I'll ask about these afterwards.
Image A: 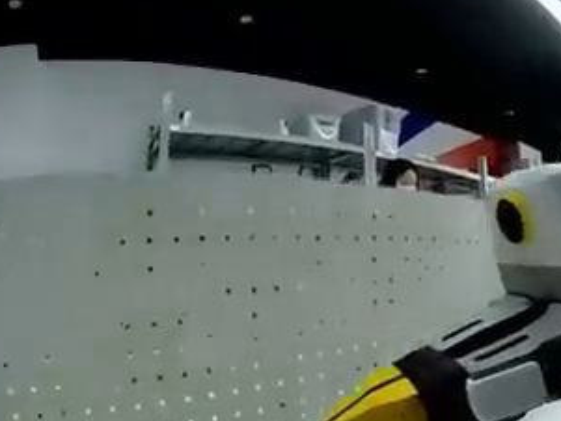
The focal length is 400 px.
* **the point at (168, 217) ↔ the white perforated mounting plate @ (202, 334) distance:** 12 cm.
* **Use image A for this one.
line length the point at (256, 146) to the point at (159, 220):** 249 cm.
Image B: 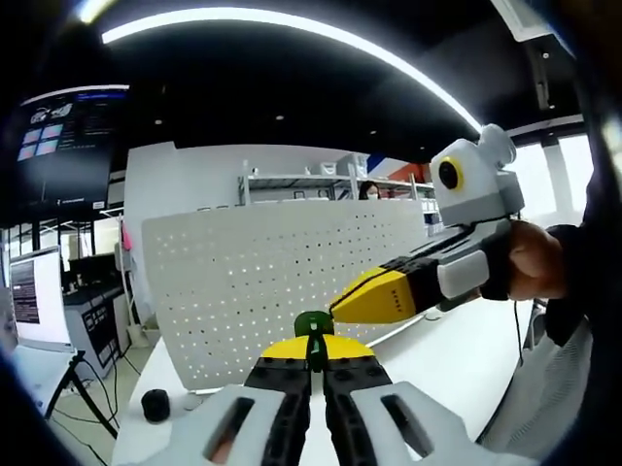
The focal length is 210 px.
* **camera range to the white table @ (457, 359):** 30 cm.
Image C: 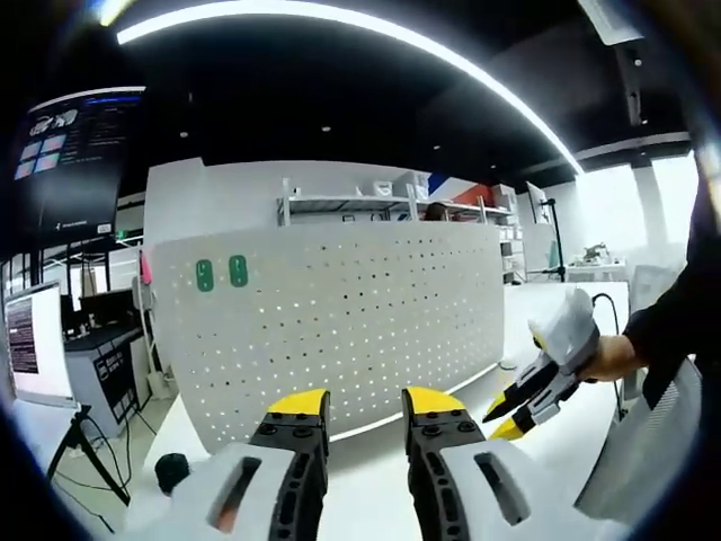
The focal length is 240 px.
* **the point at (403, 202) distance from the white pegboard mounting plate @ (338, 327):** 274 cm.
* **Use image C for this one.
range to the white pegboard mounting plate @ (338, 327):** 36 cm.
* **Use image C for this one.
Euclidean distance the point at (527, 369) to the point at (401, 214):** 327 cm.
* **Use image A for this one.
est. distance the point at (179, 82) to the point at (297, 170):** 123 cm.
